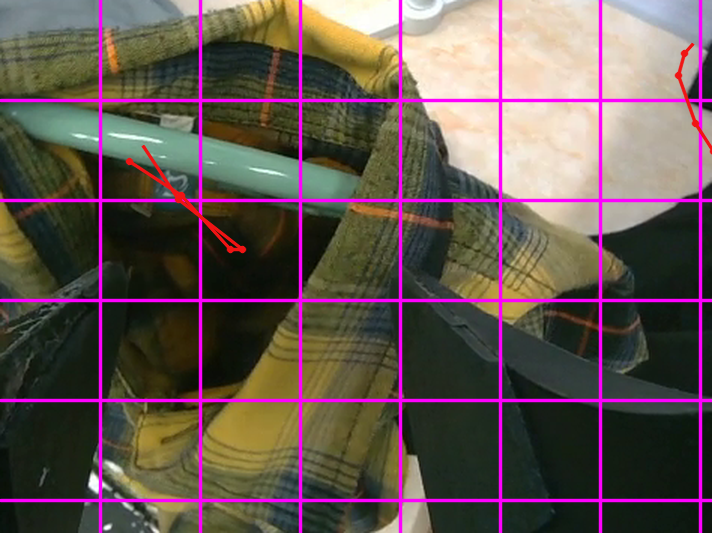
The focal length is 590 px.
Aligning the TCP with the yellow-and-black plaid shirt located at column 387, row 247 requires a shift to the right.
